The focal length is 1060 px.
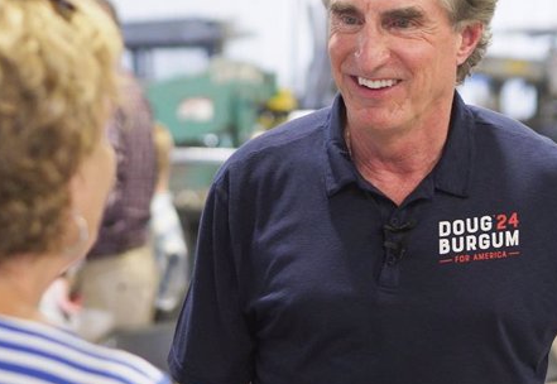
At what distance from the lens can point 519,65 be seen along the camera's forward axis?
7358mm

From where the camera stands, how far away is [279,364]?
5.54 ft

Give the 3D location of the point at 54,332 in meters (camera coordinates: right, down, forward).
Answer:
(-0.20, 0.12, 0.93)

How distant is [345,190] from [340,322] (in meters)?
0.22

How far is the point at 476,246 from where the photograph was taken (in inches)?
64.5

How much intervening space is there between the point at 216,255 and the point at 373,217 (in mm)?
269

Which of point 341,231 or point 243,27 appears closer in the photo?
point 341,231

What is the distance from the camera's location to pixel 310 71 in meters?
5.57

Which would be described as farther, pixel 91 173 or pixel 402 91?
pixel 402 91

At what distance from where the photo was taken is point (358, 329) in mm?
1608

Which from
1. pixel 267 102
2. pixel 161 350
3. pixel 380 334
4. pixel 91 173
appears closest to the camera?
pixel 91 173

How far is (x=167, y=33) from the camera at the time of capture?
7912 millimetres

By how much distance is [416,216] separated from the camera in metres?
1.65

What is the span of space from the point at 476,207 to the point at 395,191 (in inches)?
5.2

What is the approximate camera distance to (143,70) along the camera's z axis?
8.31 metres

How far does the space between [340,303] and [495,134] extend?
0.40 meters

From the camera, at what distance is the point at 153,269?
4.11 meters

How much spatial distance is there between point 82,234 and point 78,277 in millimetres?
3069

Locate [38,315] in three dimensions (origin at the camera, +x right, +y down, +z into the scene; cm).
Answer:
(-22, 11, 96)

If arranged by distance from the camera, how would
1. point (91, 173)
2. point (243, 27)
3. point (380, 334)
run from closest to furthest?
point (91, 173), point (380, 334), point (243, 27)

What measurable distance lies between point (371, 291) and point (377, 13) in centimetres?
43

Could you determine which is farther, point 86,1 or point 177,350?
point 177,350

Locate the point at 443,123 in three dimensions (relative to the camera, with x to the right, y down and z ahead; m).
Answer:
(0.27, -0.11, 1.73)
